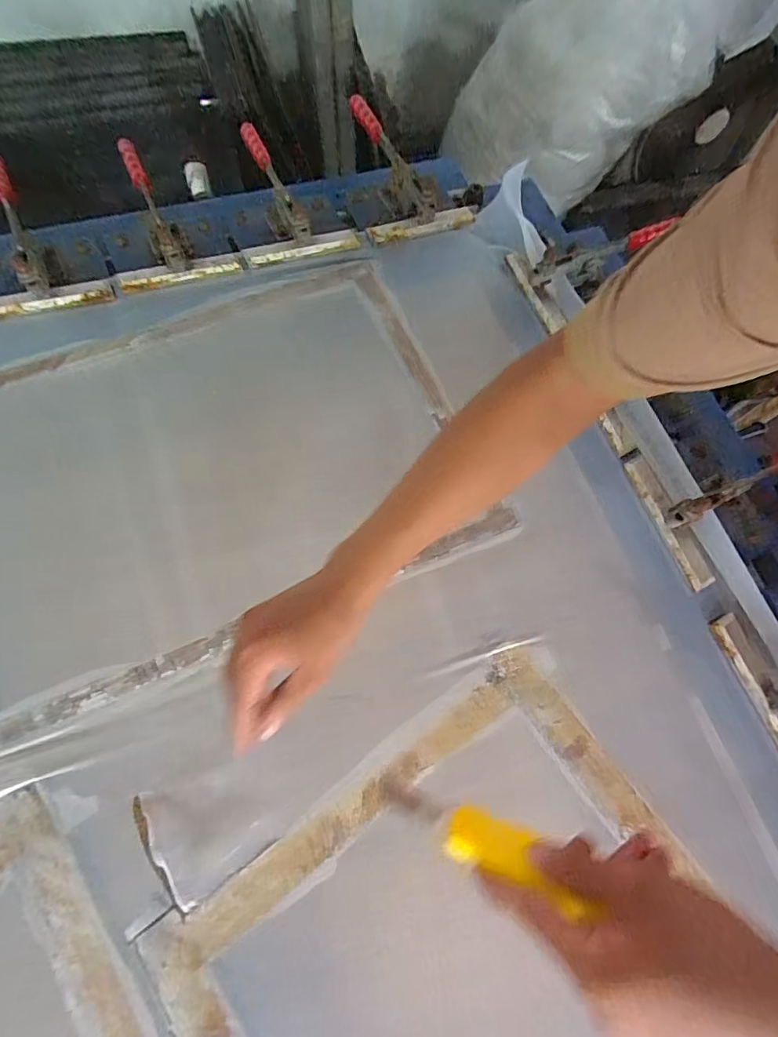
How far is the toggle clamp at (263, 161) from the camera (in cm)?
58.6
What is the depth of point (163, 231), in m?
0.54
